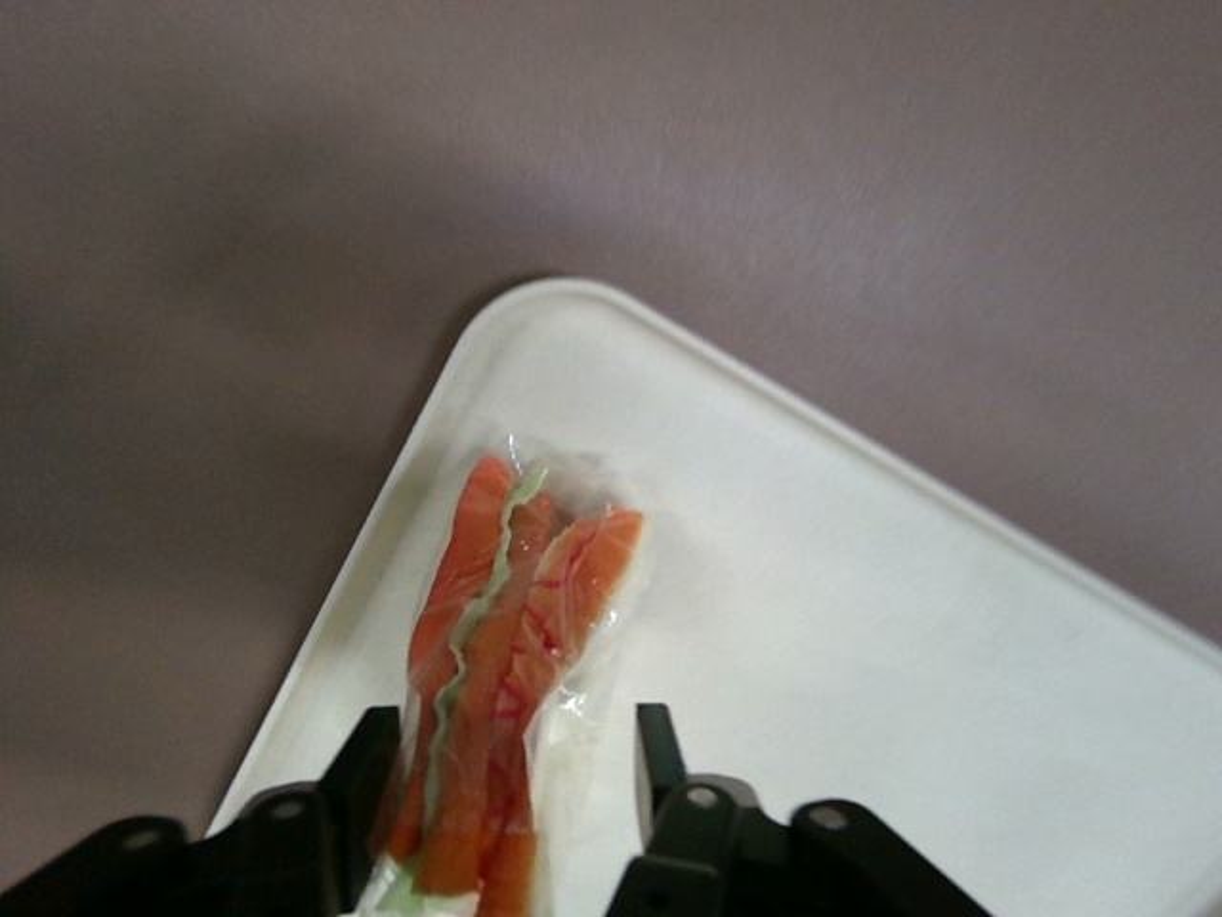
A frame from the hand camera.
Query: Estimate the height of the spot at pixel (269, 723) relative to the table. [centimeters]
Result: approximately 0.0 centimeters
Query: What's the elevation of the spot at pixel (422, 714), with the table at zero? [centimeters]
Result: approximately 7.7 centimeters
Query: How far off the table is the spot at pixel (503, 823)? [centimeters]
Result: approximately 9.6 centimeters
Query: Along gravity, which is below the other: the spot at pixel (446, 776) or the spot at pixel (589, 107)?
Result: the spot at pixel (589, 107)
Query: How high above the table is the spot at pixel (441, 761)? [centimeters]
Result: approximately 8.8 centimeters
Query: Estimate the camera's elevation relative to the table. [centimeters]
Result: approximately 21.4 centimeters
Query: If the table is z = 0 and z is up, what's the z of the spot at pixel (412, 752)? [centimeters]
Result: approximately 8.5 centimeters
